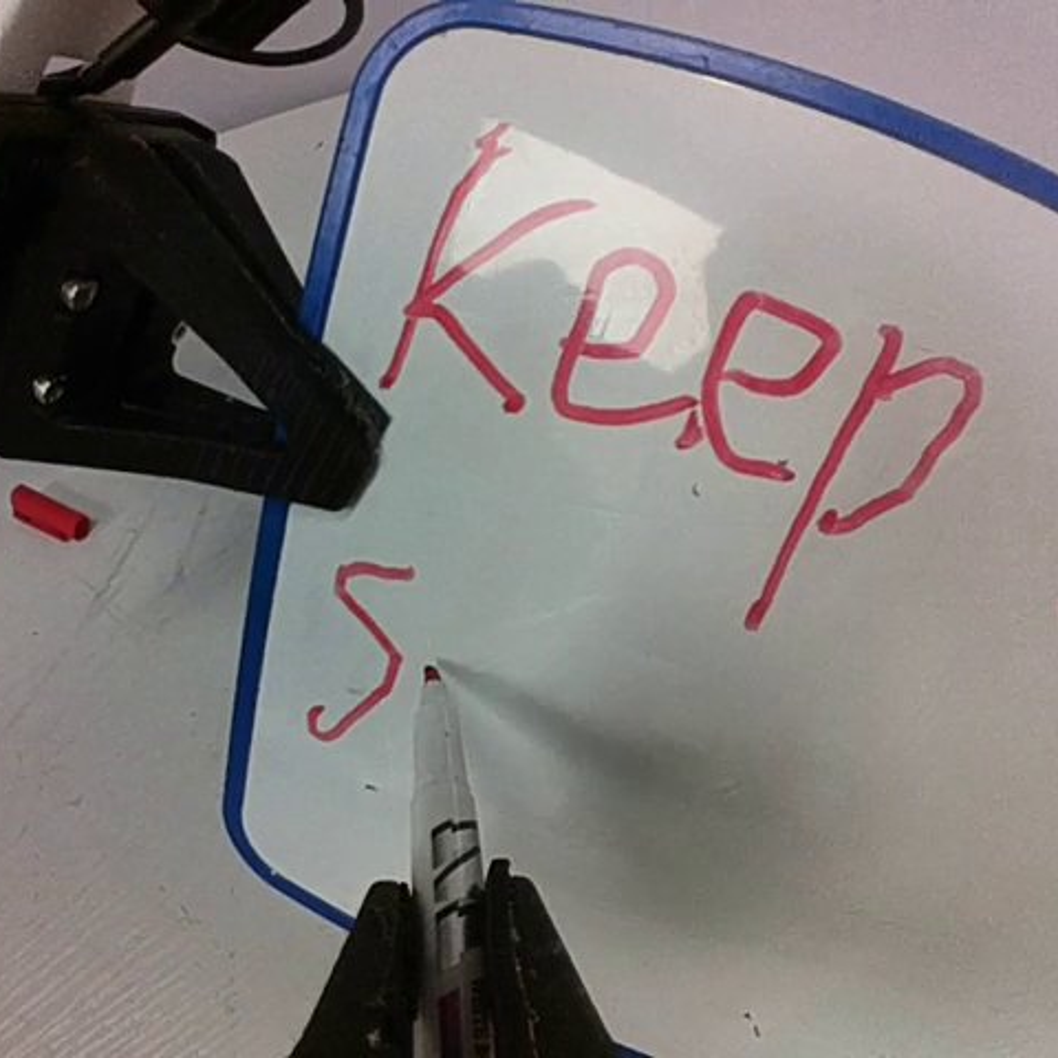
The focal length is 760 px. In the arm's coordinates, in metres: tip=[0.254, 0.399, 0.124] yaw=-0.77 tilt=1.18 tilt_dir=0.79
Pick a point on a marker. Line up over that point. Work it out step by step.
Marker: pixel (444, 827)
Going straight down, the gripper lands at: (462, 914)
Error right in the image: about -0.003 m
Error up in the image: about 0.011 m
Image right, in the arm's axes = (cos(yaw), sin(yaw)) = (cos(-0.77), sin(-0.77)) = (0.718, -0.696)
Image up, in the arm's axes = (-sin(yaw), cos(yaw)) = (0.696, 0.718)
Move = error right * image right + error up * image up = -0.003 * (0.718, -0.696) + 0.011 * (0.696, 0.718) = (0.006, 0.010) m
Target = tip + move = (0.254, 0.399) + (0.006, 0.010) = (0.260, 0.409) m
Length of the move = sqrt(0.006^2 + 0.010^2) = 0.012 m
Already lined up (within 0.02 m)? 0.012 < 0.02, so yes
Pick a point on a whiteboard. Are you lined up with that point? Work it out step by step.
Whiteboard: pixel (706, 664)
Going straight down, the gripper lands at: (462, 914)
Error right in the image: about 0.042 m
Error up in the image: about 0.040 m
Image right, in the arm's axes = (cos(yaw), sin(yaw)) = (cos(-0.77), sin(-0.77)) = (0.718, -0.696)
Image up, in the arm's axes = (-sin(yaw), cos(yaw)) = (0.696, 0.718)
Move = error right * image right + error up * image up = 0.042 * (0.718, -0.696) + 0.040 * (0.696, 0.718) = (0.058, -0.001) m
Target = tip + move = (0.254, 0.399) + (0.058, -0.001) = (0.312, 0.398) m
Length of the move = sqrt(0.058^2 + (-0.001)^2) = 0.058 m
Lined up (within 0.02 m)? 0.058 >= 0.02, so no
